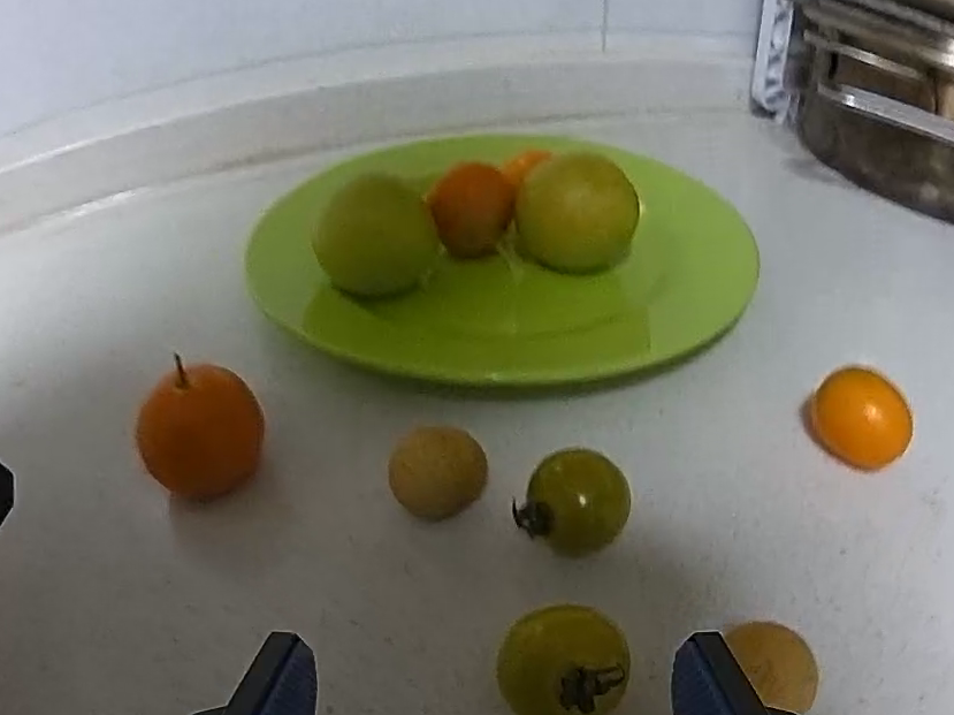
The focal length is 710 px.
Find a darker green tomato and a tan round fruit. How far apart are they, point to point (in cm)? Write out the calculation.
Darker green tomato: pixel (579, 500), depth ≈ 18.0 cm
Tan round fruit: pixel (772, 663), depth ≈ 14.2 cm
Gap in the image plane ≈ 5.2 cm
Depth gap = 18.0 - 14.2 = 3.8 cm
Total distance = √(gap in the image plane² + depth gap²) = √(5.2² + 3.8²) = 6.4 cm
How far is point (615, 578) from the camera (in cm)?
18.7
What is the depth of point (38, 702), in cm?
15.5
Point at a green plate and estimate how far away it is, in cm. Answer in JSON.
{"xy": [669, 339], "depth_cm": 23.6}
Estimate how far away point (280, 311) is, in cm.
24.8
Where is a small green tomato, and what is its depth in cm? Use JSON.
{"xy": [562, 669], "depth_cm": 14.2}
